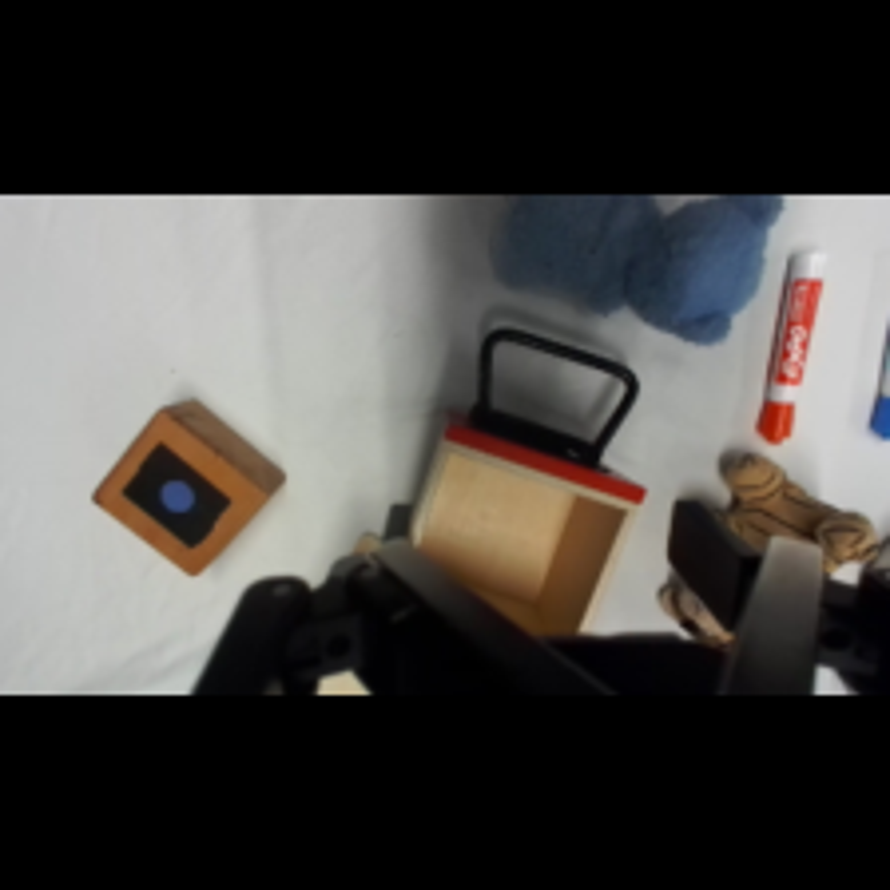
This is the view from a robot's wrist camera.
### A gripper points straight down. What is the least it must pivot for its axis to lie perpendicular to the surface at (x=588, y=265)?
26°

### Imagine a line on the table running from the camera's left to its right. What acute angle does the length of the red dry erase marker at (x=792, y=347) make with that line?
89°

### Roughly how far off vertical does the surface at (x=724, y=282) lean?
69°

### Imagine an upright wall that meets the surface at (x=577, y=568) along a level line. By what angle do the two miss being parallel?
8°

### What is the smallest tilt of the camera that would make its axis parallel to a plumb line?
13°

